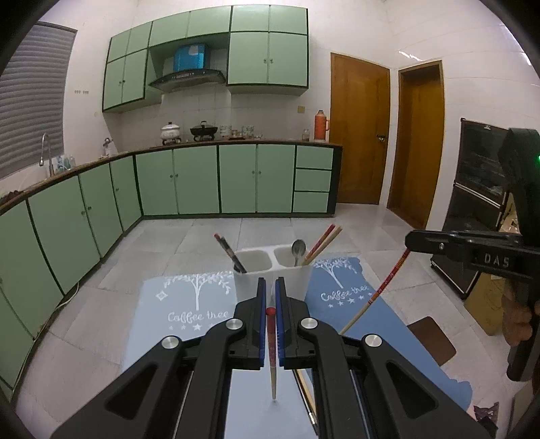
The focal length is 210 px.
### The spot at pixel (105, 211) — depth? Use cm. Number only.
132.0

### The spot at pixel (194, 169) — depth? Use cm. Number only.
186.6

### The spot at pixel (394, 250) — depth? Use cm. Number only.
161.1

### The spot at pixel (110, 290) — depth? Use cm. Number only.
103.3

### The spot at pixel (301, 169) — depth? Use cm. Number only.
193.3

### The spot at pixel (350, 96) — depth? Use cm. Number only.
205.9

